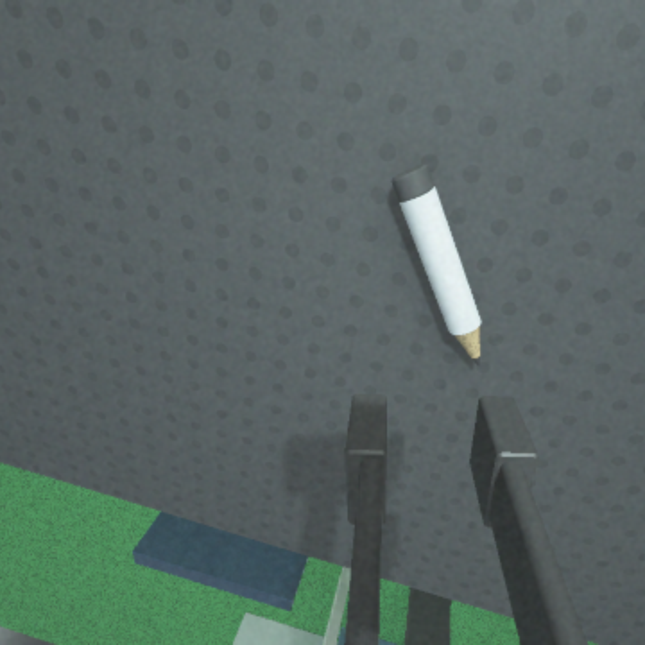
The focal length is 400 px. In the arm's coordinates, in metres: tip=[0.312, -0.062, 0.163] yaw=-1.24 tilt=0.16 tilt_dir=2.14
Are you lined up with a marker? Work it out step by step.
Marker: at (439, 255)
Going straight down, the gripper lands at: (444, 271)
Offset right in the picture ≈ -0.003 m
Offset up in the picture ≈ 0.007 m
Picture right, in the arm's axes = (cos(yaw), sin(yaw)) = (cos(-1.24), sin(-1.24)) = (0.325, -0.946)
Picture up, in the arm's axes = (-sin(yaw), cos(yaw)) = (0.946, 0.325)
Move = offset right · picture right + offset up · picture up = -0.003 · (0.325, -0.946) + 0.007 · (0.946, 0.325) = (0.006, 0.005) m
New position = tip + move = (0.312, -0.062) + (0.006, 0.005) = (0.318, -0.057) m
Length of the move = √(0.006² + 0.005²) = 0.008 m
Lined up (within 0.02 m)? 0.008 < 0.02, so yes
